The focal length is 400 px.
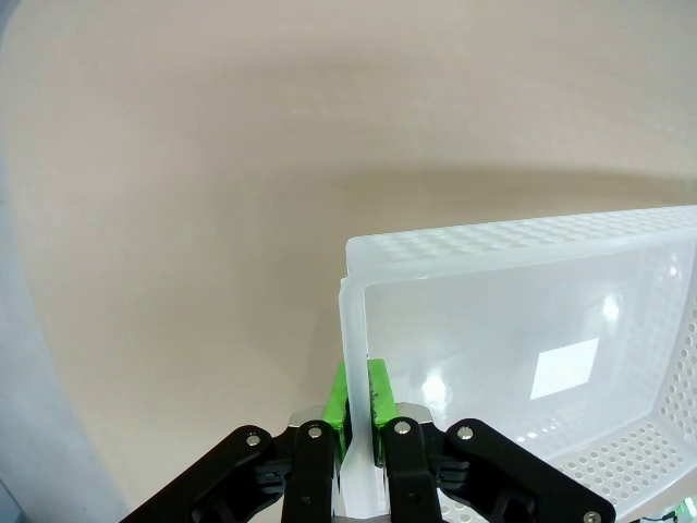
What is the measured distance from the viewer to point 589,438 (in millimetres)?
235

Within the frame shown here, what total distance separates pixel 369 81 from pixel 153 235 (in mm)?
168

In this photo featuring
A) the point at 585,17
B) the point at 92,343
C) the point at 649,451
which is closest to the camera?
the point at 585,17

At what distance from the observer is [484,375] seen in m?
0.21

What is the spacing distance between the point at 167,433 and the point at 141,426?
1.11 inches

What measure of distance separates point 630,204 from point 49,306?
44.8cm

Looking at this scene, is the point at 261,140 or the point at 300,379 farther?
the point at 300,379

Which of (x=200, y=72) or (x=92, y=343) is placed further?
(x=92, y=343)

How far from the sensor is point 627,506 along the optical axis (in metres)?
0.18

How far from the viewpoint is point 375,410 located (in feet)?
0.39

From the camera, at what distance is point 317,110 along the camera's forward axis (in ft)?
0.68

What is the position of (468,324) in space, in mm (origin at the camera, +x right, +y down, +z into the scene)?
(65, 30, 203)

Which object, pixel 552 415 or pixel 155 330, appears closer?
pixel 552 415

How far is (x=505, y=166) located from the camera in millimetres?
208

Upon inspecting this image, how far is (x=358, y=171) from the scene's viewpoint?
0.709 feet

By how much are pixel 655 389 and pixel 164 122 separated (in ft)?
1.31

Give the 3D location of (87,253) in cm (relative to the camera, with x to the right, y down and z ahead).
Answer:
(-19.3, -1.0, 24.9)

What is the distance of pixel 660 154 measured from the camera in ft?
0.63

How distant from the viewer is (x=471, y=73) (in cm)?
19.2

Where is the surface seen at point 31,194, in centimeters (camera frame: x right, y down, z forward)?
(-25.2, -5.8, 23.8)

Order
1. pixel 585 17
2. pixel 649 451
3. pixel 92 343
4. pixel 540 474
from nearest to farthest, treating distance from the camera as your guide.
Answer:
pixel 540 474 → pixel 585 17 → pixel 649 451 → pixel 92 343

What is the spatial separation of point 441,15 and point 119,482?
512mm

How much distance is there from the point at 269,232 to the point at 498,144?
143 mm
